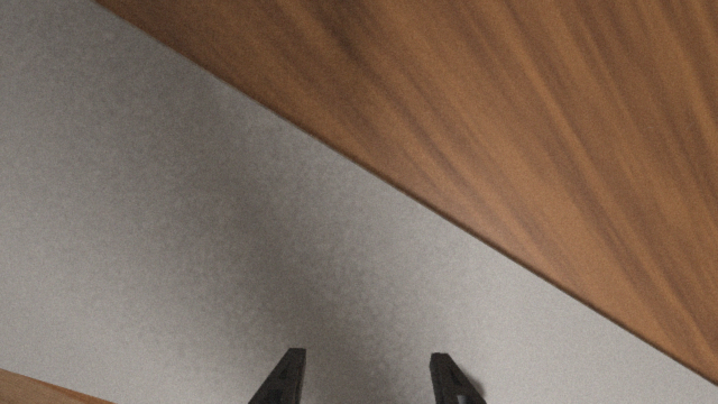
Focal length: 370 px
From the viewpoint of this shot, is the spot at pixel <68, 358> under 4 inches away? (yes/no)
No
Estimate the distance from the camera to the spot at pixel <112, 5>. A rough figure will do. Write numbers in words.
Four inches
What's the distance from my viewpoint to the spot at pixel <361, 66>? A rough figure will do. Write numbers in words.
Five inches
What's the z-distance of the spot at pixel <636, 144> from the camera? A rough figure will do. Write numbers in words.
Six inches
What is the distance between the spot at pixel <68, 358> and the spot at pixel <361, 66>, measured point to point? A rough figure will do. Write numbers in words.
Eight inches
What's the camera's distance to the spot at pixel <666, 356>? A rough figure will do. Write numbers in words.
Eight inches
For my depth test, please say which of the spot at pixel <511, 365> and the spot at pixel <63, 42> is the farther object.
The spot at pixel <511, 365>
